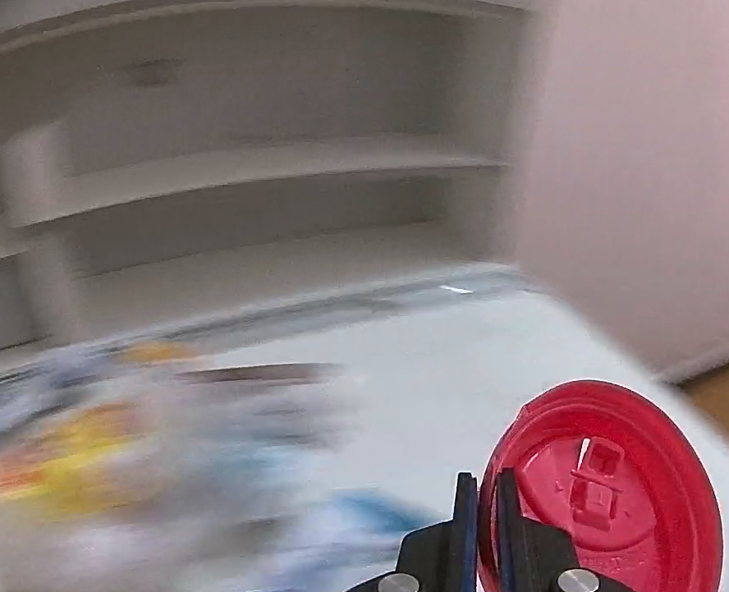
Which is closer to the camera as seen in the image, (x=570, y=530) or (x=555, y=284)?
(x=570, y=530)

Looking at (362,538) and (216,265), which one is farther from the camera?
(216,265)

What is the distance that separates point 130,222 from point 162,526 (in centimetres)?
39.5

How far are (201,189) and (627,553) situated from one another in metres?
0.389

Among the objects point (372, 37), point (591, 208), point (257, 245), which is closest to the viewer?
point (372, 37)

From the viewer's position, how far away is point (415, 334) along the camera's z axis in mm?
434

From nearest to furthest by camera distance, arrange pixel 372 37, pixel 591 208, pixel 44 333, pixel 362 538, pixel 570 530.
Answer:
pixel 570 530 < pixel 362 538 < pixel 44 333 < pixel 372 37 < pixel 591 208

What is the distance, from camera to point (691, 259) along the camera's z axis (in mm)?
1007

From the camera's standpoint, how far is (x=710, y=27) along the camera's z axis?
692 mm

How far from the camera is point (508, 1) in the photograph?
16.24 inches

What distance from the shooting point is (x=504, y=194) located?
20.33 inches

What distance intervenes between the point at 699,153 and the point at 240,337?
944mm

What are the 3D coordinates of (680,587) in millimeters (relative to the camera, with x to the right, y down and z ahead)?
(79, 75, 95)

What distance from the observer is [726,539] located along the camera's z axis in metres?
0.232

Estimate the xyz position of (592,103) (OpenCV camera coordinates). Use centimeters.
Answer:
(34.6, -32.1, 71.2)

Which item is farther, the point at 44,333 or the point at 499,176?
the point at 499,176

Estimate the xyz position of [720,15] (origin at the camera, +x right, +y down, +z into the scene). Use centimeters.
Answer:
(62.7, -57.9, 68.0)

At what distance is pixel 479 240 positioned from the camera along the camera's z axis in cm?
56.9

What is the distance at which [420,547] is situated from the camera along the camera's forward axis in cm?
8.5

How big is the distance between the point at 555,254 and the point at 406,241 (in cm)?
37.3

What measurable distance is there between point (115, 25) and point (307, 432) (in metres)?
0.445

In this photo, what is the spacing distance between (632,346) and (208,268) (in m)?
0.982

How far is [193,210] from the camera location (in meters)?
0.554
